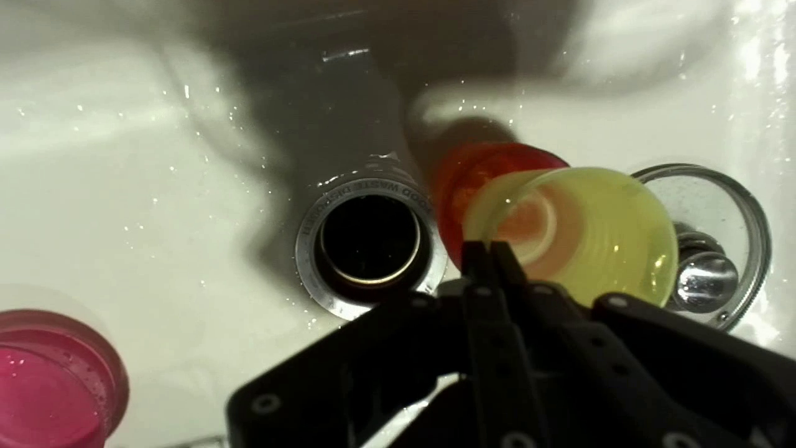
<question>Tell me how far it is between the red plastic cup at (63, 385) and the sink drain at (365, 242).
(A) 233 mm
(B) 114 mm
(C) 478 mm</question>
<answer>A</answer>
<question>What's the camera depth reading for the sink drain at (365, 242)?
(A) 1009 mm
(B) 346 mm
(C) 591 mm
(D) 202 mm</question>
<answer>B</answer>
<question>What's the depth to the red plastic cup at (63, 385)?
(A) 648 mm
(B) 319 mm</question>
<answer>B</answer>
